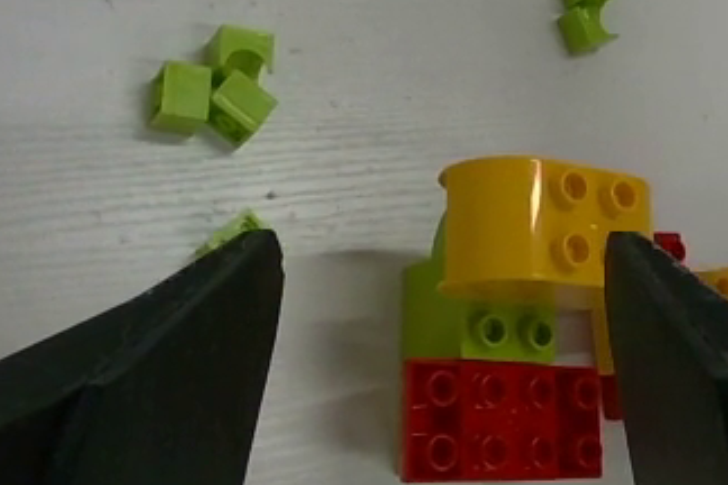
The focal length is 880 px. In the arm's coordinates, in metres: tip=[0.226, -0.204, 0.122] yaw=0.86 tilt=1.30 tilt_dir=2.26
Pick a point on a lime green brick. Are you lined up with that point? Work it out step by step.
Lime green brick: pixel (241, 102)
Going straight down, the gripper lands at: (244, 345)
Error right in the picture ≈ -0.012 m
Error up in the picture ≈ 0.065 m
Picture right, in the arm's axes = (cos(yaw), sin(yaw)) = (cos(0.86), sin(0.86)) = (0.652, 0.758)
Picture up, in the arm's axes = (-sin(yaw), cos(yaw)) = (-0.758, 0.652)
Move = error right × picture right + error up × picture up = -0.012 × (0.652, 0.758) + 0.065 × (-0.758, 0.652) = (-0.057, 0.033) m
New position = tip + move = (0.226, -0.204) + (-0.057, 0.033) = (0.169, -0.171) m
Length of the move = √((-0.057)² + 0.033²) = 0.066 m
Lined up (within 0.02 m)? 0.066 ≥ 0.02, so no
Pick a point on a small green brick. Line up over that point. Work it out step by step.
Small green brick: pixel (185, 84)
Going straight down, the gripper lands at: (244, 345)
Error right in the picture ≈ -0.028 m
Error up in the picture ≈ 0.067 m
Picture right, in the arm's axes = (cos(yaw), sin(yaw)) = (cos(0.86), sin(0.86)) = (0.652, 0.758)
Picture up, in the arm's axes = (-sin(yaw), cos(yaw)) = (-0.758, 0.652)
Move = error right × picture right + error up × picture up = -0.028 × (0.652, 0.758) + 0.067 × (-0.758, 0.652) = (-0.069, 0.022) m
New position = tip + move = (0.226, -0.204) + (-0.069, 0.022) = (0.157, -0.182) m
Length of the move = √((-0.069)² + 0.022²) = 0.072 m
Lined up before the move (within 0.02 m)? 0.072 ≥ 0.02, so no
